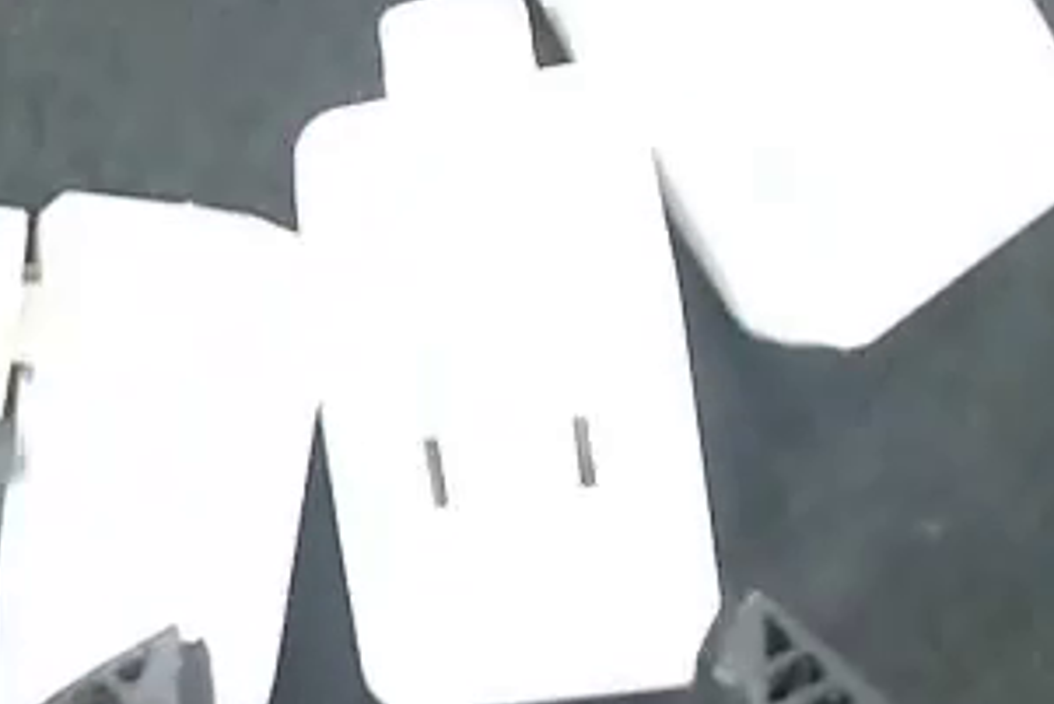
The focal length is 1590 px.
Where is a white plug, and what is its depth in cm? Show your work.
Pixel: (512, 439)
Edges: (326, 373), (680, 323)
Span in the image = √((680 - 326)² + (373 - 323)²) = 358 px
Physical span ≈ 2.8 cm
Distance = focal length × physical span / span in the image = 1590 × 2.8 / 358 = 12.4 cm
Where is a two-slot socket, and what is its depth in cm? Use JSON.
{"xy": [583, 429], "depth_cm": 12.7}
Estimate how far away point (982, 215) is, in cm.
12.6
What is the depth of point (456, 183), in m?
0.126
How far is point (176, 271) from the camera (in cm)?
12.3
